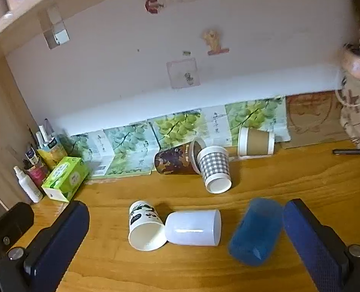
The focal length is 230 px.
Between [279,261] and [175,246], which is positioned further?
[175,246]

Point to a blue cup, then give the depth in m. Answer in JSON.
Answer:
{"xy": [256, 231], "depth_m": 0.319}

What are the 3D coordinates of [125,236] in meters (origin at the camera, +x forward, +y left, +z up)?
(0.446, 0.111, -0.186)

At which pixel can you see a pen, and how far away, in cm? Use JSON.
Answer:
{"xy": [354, 151], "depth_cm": 41.7}

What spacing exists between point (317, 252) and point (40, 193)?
0.747 meters

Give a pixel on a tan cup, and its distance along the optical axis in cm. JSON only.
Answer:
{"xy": [256, 142], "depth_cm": 49.8}

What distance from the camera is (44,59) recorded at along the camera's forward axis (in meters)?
0.552

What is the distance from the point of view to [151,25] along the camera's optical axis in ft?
1.550

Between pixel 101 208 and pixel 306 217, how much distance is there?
1.712 feet

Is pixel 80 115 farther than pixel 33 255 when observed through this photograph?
Yes

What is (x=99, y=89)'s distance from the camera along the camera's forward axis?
590 mm

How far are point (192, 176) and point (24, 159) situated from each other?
0.490 metres

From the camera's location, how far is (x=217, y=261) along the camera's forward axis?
350mm

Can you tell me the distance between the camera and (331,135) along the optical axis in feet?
1.621

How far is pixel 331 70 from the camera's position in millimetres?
454

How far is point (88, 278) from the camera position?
376mm

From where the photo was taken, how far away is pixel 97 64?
549 millimetres

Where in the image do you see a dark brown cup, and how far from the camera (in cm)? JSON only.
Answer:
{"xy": [178, 159], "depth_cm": 50.7}

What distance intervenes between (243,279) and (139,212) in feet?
0.701

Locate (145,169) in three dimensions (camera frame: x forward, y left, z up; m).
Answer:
(0.611, 0.089, -0.063)

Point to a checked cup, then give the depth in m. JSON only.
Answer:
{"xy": [215, 168], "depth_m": 0.459}
